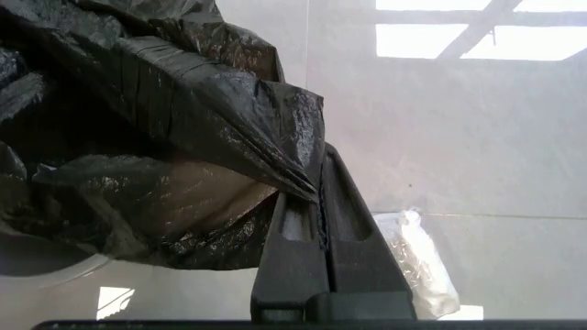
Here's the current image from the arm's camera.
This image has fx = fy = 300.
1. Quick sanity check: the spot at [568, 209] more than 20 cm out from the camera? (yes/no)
yes
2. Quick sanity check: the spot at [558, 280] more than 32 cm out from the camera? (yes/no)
yes
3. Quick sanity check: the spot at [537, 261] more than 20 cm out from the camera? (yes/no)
yes
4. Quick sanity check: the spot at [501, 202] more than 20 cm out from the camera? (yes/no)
yes
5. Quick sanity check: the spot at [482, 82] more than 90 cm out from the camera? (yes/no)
no
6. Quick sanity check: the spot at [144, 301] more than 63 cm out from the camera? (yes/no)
no
